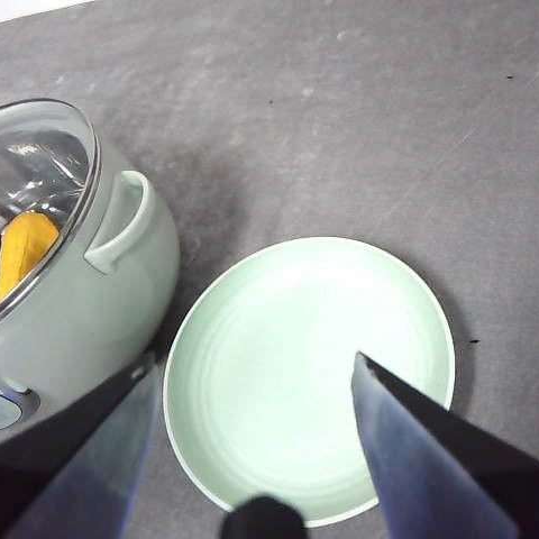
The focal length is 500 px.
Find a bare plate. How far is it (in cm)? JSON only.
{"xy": [310, 375], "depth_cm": 35.0}
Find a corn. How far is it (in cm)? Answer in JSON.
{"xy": [24, 254], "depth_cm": 40.6}
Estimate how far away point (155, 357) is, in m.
0.413
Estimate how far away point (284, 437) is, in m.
0.335
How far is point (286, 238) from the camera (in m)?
0.426
